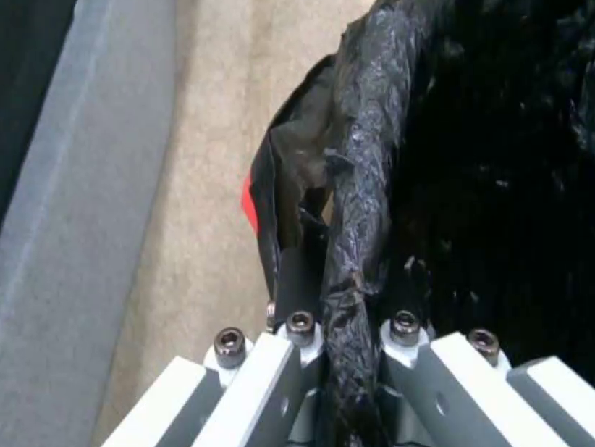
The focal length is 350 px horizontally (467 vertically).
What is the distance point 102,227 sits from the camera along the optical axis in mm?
433

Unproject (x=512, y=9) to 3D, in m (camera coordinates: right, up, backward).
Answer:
(0.098, 0.073, -0.160)

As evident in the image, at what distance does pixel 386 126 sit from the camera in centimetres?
11.1

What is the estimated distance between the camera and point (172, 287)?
1.620ft

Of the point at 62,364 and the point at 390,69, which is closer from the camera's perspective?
the point at 390,69

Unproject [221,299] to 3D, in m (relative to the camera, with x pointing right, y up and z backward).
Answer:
(-0.101, -0.076, -0.473)

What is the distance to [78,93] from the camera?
395 millimetres

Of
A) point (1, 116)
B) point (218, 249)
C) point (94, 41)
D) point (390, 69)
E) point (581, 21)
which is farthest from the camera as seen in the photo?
point (218, 249)

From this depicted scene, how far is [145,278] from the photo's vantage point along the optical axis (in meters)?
0.508

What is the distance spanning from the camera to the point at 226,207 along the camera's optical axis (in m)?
0.525

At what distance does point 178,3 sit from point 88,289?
499 millimetres

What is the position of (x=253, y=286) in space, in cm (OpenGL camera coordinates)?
(-5.8, -6.3, -47.1)

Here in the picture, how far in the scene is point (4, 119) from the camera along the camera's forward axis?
317mm

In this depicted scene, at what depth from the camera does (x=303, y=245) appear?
0.119 metres

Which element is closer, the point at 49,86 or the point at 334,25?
the point at 49,86

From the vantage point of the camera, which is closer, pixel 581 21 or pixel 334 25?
pixel 581 21

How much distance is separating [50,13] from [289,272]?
0.414 metres

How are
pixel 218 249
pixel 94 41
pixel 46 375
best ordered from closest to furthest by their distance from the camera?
pixel 46 375 < pixel 94 41 < pixel 218 249

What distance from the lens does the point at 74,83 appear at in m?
0.396

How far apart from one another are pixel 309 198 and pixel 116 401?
44.1 cm

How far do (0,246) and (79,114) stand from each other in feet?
0.429

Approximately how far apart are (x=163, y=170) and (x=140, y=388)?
0.838ft

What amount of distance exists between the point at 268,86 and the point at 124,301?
1.093 feet
